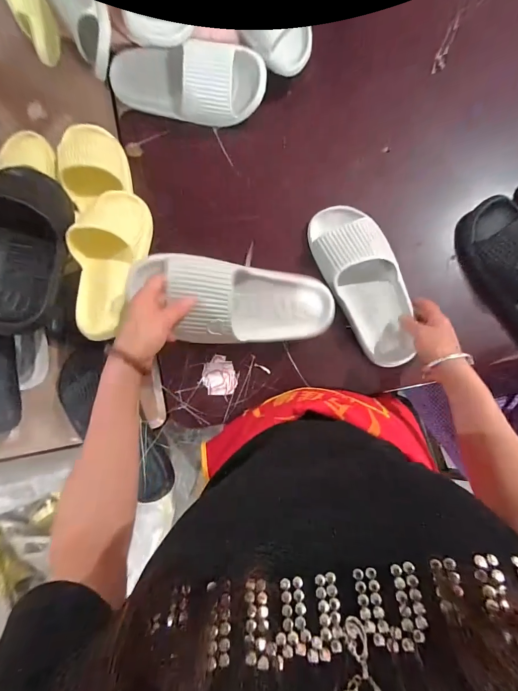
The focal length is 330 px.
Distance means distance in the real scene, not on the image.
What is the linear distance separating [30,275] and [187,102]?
0.363 m

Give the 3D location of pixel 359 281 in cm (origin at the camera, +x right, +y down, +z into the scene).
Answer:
(15.8, -10.1, 51.4)

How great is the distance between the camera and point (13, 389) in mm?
487

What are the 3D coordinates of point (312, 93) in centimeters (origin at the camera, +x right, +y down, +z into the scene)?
(8.9, -42.2, 54.4)

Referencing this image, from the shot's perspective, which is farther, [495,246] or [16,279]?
[495,246]

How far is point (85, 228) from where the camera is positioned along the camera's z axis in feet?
1.496

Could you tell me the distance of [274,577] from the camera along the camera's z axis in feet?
0.536

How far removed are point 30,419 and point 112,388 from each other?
1.077 feet

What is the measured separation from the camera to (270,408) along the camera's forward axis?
0.395m

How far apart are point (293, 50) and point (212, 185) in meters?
0.238

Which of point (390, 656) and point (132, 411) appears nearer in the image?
point (390, 656)

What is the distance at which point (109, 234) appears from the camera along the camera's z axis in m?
0.463

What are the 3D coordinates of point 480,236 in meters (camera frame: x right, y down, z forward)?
(0.351, -0.173, 0.515)

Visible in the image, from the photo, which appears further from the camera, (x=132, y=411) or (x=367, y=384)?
(x=367, y=384)

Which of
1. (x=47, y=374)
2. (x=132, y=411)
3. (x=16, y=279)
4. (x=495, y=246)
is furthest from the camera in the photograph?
(x=47, y=374)

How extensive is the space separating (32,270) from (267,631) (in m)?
0.479

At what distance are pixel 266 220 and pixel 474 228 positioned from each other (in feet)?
1.115

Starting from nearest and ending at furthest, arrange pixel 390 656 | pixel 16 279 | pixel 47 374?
pixel 390 656, pixel 16 279, pixel 47 374

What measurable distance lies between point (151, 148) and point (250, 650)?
0.679m

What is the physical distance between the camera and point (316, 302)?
460 millimetres

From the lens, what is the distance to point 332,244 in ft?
1.625

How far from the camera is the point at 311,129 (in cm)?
55.8

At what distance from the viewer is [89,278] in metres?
0.476
